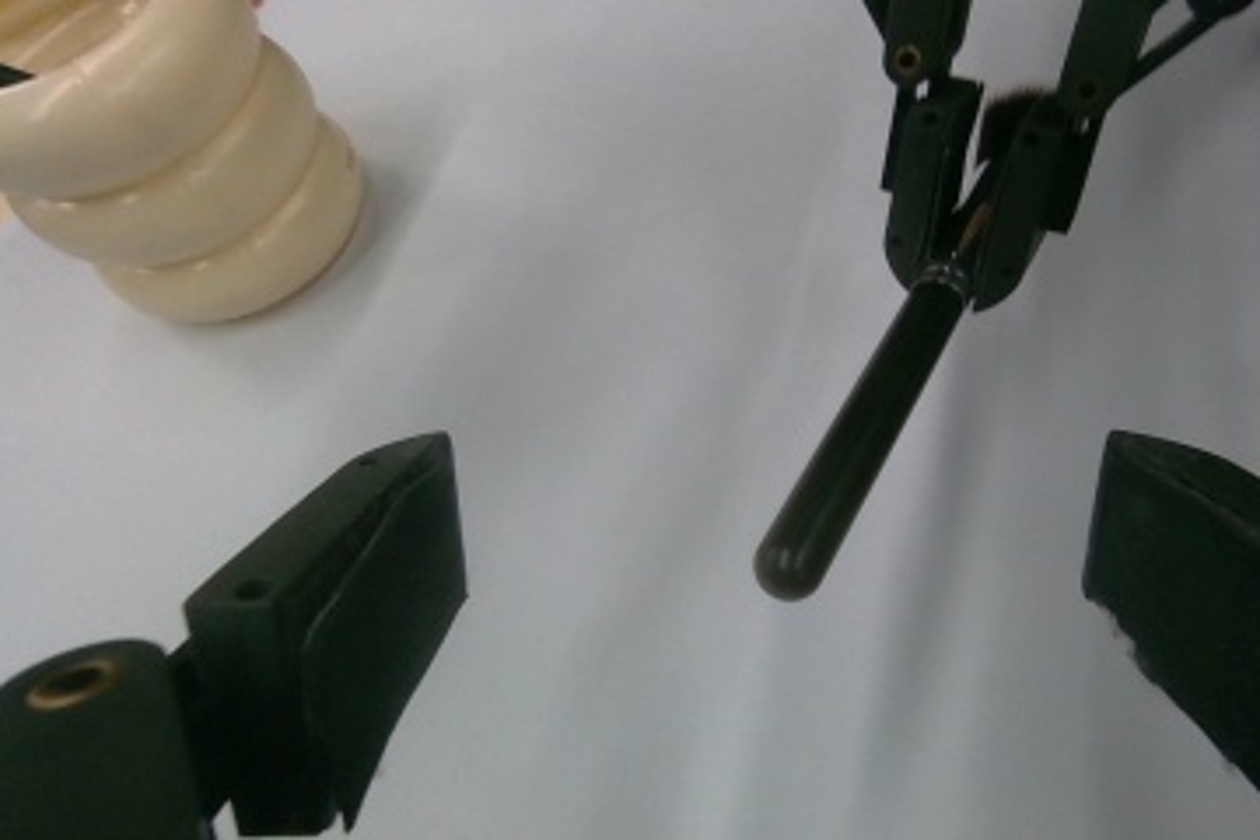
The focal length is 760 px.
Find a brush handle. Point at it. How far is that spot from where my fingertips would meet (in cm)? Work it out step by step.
Where the fingertips would meet: at (761, 471), depth ≈ 11.4 cm
Brush handle: at (817, 516), depth ≈ 12.7 cm
Ahead = object depth − fingertip depth = 12.7 − 11.4 = 1.3 cm
Right of the fingertips ≈ 1.0 cm
Down from the fingertips ≈ 0.8 cm
Total distance = √(ahead² + right² + down²) = √(1.3² + 1.0² + 0.8²) = 1.8 cm
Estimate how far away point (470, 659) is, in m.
0.217
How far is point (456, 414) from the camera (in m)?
0.257
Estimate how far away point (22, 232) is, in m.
0.331
